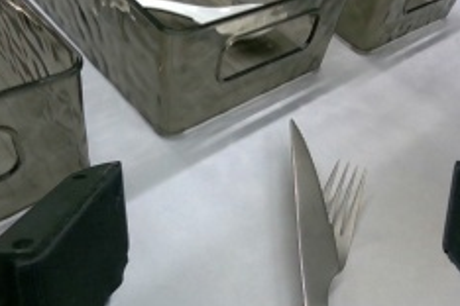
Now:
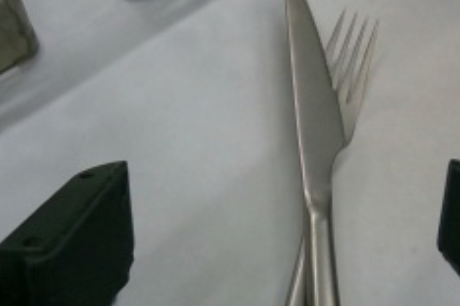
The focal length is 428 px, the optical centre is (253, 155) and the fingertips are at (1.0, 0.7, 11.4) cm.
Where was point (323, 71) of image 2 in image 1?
[321, 207]
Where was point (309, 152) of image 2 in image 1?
[309, 275]
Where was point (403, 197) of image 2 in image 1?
out of view
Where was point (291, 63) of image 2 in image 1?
[295, 199]
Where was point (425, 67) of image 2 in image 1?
[406, 207]
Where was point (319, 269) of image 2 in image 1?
out of view
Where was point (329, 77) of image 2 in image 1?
[326, 212]
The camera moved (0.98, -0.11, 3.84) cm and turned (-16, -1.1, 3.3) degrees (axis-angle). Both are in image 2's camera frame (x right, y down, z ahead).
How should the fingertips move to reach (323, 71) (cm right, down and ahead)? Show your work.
In image 1: (321, 207)
Lens distortion: small, but the point shifts too little to triangulate reliably
Depth by eye ~ 18.7 cm
Right of the camera = (x - centre x) * depth / focal length = (323 - 253) * 18.7 / 428 = 3.1 cm
Down from the camera = (y - centre y) * depth / focal length = (71 - 155) * 18.7 / 428 = -3.7 cm
Offset = (right, down, depth) - fingertips = (3.1, -3.7, 18.7) - (1.0, 0.7, 11.4) = (2.1, -4.4, 7.3) cm
Would closing now pinch that exact spot? no
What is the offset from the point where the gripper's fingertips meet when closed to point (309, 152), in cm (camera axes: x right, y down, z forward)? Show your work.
In image 1: (309, 275)
Lens distortion: small
Without the rotation = (309, 275) rotated by (16, 1.1, -3.3) degrees = (318, 149)
Shift in x = 318 - 309 = 9 px, too small to triangulate
Depth by eye ~ 16.9 cm
Right of the camera = (x - centre x) * depth / focal length = (309 - 253) * 16.9 / 428 = 2.2 cm
Down from the camera = (y - centre y) * depth / focal length = (152 - 155) * 16.9 / 428 = -0.1 cm
Offset = (right, down, depth) - fingertips = (2.2, -0.1, 16.9) - (1.0, 0.7, 11.4) = (1.2, -0.8, 5.5) cm
Would closing now pinch that exact spot? no
